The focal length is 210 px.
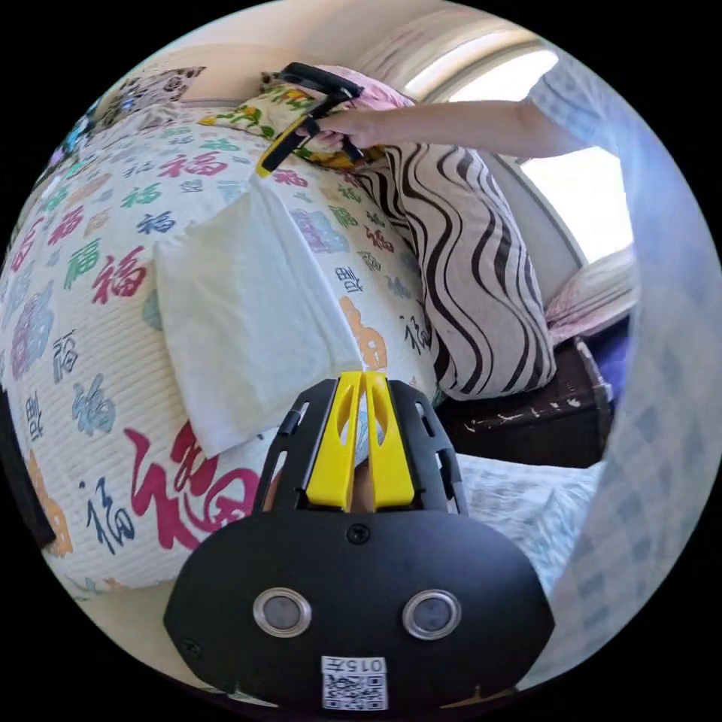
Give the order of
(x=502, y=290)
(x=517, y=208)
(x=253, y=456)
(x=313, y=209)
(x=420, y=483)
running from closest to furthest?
(x=420, y=483) → (x=253, y=456) → (x=502, y=290) → (x=313, y=209) → (x=517, y=208)

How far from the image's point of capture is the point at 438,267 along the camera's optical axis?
445 millimetres

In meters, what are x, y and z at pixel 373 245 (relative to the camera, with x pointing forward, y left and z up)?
(0.574, -0.031, 0.371)

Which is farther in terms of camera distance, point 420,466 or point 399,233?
point 399,233

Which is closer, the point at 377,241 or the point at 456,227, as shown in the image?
the point at 456,227

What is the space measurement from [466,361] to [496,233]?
35.3cm

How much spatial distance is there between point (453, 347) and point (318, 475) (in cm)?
45.4

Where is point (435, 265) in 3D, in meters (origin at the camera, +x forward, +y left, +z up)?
(0.447, -0.169, 0.242)

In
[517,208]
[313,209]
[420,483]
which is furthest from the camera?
[517,208]

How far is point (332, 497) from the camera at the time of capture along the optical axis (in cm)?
6.1

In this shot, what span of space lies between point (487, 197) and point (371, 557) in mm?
748

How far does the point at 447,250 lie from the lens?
1.411 feet

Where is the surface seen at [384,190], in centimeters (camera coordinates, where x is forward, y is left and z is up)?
(69.0, -8.9, 74.0)

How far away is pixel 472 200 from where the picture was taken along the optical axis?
40.9 cm

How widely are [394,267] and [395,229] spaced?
0.273m

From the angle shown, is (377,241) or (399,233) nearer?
(377,241)

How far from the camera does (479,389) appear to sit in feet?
1.520

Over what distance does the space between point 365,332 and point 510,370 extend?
34.1 centimetres

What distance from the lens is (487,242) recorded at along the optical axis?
0.410m

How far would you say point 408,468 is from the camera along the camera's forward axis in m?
0.069

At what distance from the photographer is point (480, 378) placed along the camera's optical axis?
17.65 inches

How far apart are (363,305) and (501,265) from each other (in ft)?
1.159

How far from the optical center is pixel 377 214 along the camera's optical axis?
0.687 meters
